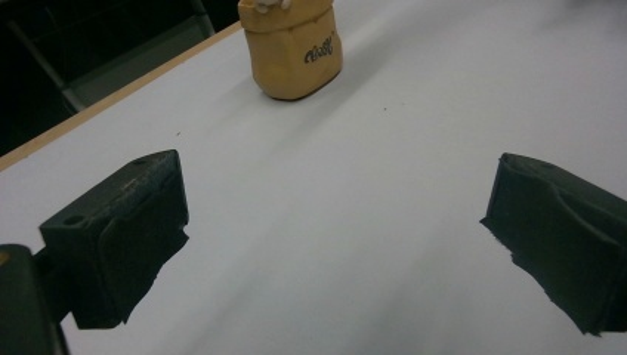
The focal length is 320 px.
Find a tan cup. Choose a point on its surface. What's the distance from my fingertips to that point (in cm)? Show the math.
Where the fingertips would meet: pixel (342, 195), depth ≈ 11.2 cm
Tan cup: pixel (295, 45), depth ≈ 24.8 cm
Ahead = object depth - fingertip depth = 24.8 - 11.2 = 13.6 cm
Right of the fingertips ≈ -2.4 cm
Down from the fingertips ≈ -10.9 cm
Distance = sqrt(ahead^2 + right^2 + down^2) = sqrt(13.6^2 + (-2.4)^2 + (-10.9)^2) = 17.6 cm
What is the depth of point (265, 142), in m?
0.243
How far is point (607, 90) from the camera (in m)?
0.202
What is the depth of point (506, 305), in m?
0.126
